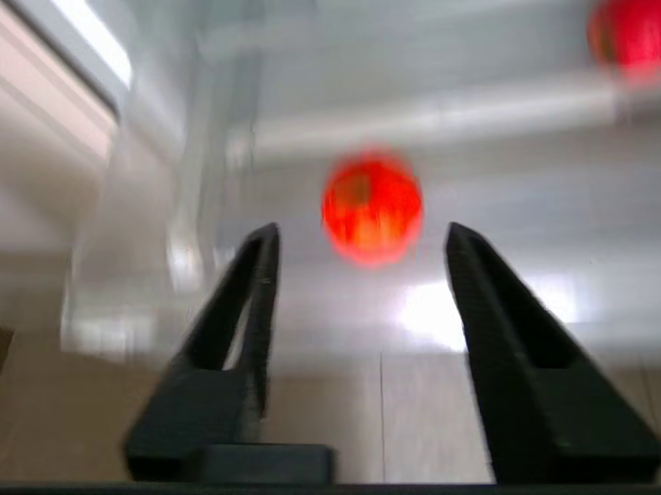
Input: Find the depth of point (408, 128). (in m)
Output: That's 0.44 meters.
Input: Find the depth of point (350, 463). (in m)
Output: That's 1.06 meters.
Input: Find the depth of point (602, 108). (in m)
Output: That's 0.42 meters.
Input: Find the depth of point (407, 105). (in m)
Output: That's 0.42 meters.
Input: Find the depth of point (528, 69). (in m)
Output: That's 0.40 meters.
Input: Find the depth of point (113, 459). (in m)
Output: That's 1.17 meters.
